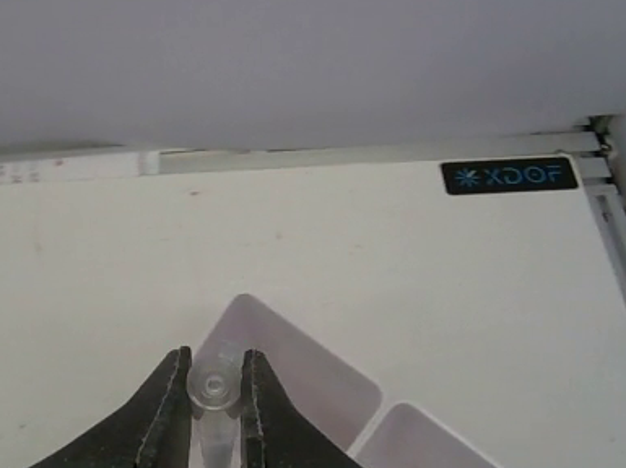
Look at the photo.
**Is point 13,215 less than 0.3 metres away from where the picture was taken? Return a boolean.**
False

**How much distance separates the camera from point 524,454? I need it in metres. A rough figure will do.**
~0.43 metres

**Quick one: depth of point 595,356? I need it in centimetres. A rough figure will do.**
~47 centimetres

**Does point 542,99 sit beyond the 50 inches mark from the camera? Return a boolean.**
False

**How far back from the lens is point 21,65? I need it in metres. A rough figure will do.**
~0.48 metres

